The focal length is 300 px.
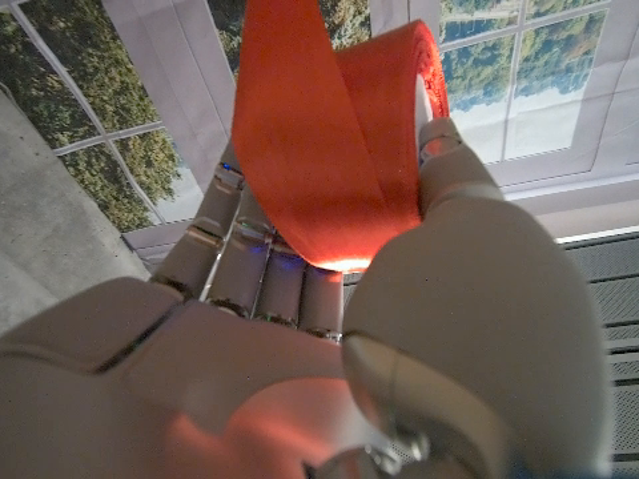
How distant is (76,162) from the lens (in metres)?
0.608

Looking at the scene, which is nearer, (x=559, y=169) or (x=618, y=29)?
(x=618, y=29)

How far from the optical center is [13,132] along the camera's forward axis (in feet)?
1.993

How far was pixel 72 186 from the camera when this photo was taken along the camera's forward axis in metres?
0.666

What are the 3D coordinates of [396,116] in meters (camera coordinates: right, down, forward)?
(0.022, -0.033, 0.087)

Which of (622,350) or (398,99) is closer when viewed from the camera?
(398,99)

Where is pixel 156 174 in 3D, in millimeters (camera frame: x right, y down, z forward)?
(-339, -123, 621)

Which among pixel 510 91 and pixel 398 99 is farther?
pixel 510 91

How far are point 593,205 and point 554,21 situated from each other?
0.376 m

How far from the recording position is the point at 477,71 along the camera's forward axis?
0.489 metres

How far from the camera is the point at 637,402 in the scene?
988 mm

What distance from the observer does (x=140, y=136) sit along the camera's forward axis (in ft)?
1.874

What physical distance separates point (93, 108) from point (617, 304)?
182.9 cm

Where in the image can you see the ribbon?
(328, 133)

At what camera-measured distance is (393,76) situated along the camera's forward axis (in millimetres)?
90

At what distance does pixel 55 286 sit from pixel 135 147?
335 mm

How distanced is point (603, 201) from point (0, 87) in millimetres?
1168

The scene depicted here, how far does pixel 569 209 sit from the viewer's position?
637 millimetres
